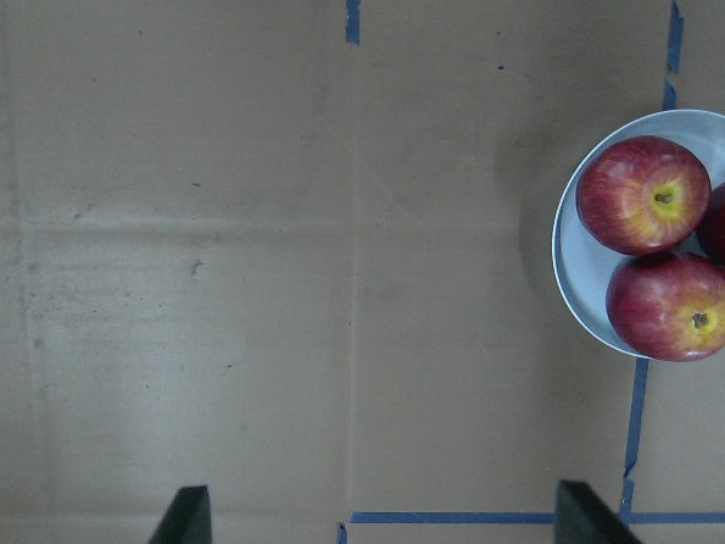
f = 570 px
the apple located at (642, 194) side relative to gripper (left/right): right
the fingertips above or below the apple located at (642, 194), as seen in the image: below
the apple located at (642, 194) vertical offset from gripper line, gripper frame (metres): up: 0.100
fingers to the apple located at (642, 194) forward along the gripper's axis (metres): 0.210
